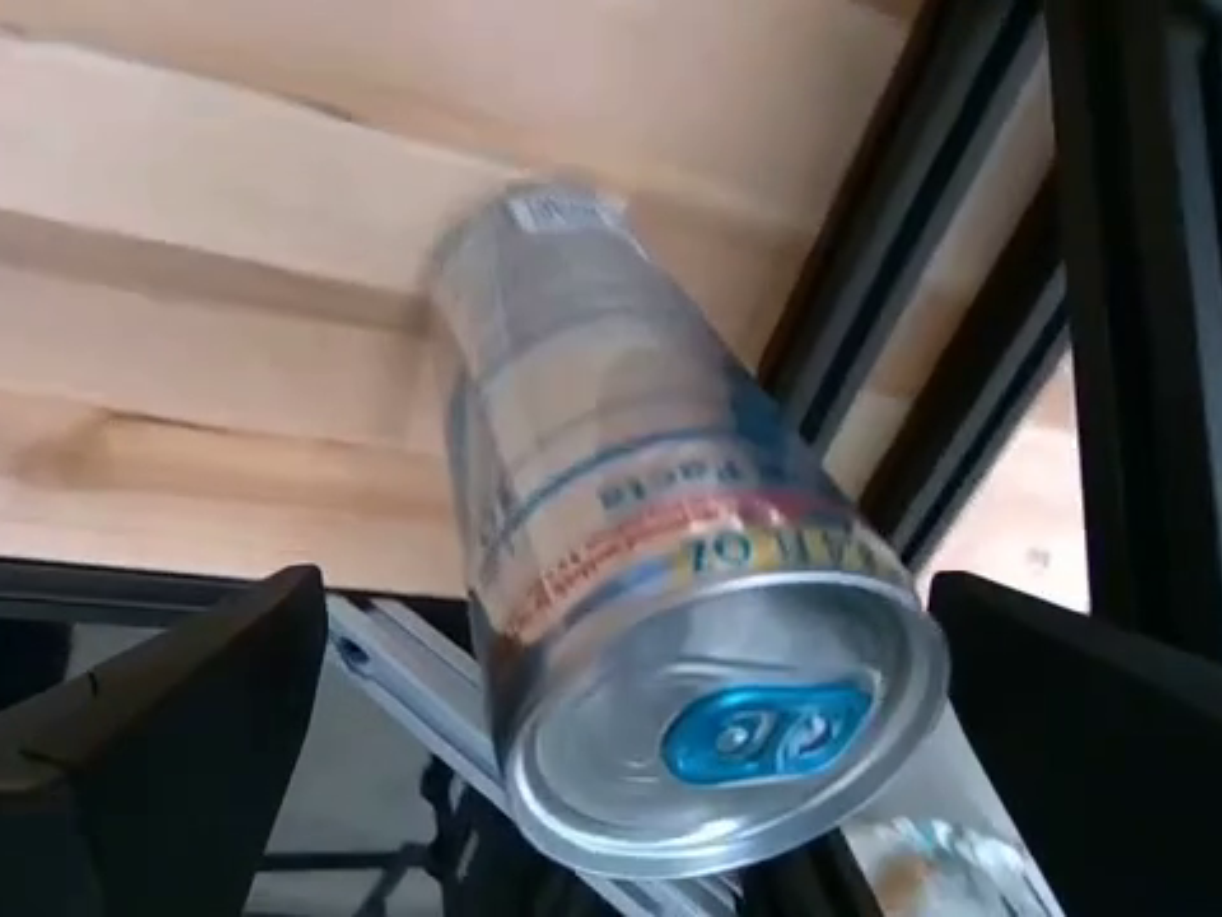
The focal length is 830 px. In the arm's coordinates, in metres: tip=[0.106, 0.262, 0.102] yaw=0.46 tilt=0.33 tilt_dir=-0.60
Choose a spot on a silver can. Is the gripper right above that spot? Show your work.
Silver can: pixel (670, 574)
Spot straight below the gripper: (651, 599)
Offset right in the picture ~ -0.002 m
Offset up in the picture ~ 0.018 m
Picture right, in the arm's axes = (cos(yaw), sin(yaw)) = (cos(0.46), sin(0.46)) = (0.896, 0.444)
Picture up, in the arm's axes = (-sin(yaw), cos(yaw)) = (-0.444, 0.896)
Move = offset right * picture right + offset up * picture up = -0.002 * (0.896, 0.444) + 0.018 * (-0.444, 0.896) = (-0.010, 0.015) m
New position = tip + move = (0.106, 0.262) + (-0.010, 0.015) = (0.096, 0.277) m
Distance to move = sqrt((-0.010)**2 + 0.015**2) = 0.018 m
Lined up (within 0.02 m)? 0.018 < 0.02, so yes
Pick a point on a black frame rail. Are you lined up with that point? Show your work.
Black frame rail: pixel (1129, 281)
Spot straight below the gripper: (651, 599)
Offset right in the picture ~ 0.082 m
Offset up in the picture ~ 0.026 m
Picture right, in the arm's axes = (cos(yaw), sin(yaw)) = (cos(0.46), sin(0.46)) = (0.896, 0.444)
Picture up, in the arm's axes = (-sin(yaw), cos(yaw)) = (-0.444, 0.896)
Move = offset right * picture right + offset up * picture up = 0.082 * (0.896, 0.444) + 0.026 * (-0.444, 0.896) = (0.062, 0.060) m
New position = tip + move = (0.106, 0.262) + (0.062, 0.060) = (0.168, 0.322) m
Distance to move = sqrt(0.062**2 + 0.060**2) = 0.086 m
Lined up (within 0.02 m)? 0.086 >= 0.02, so no
